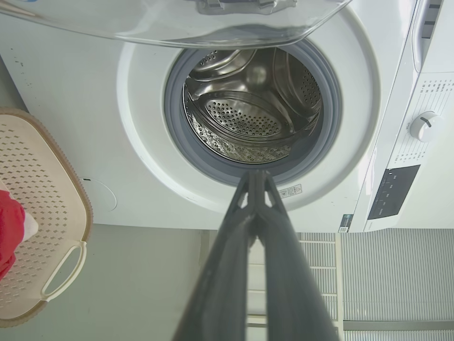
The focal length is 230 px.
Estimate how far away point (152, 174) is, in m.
0.53
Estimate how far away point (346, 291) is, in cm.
212.2
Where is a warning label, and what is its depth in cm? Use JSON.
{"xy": [294, 190], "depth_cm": 55.5}
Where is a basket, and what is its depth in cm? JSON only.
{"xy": [13, 157], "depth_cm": 40.2}
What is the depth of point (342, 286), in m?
2.03
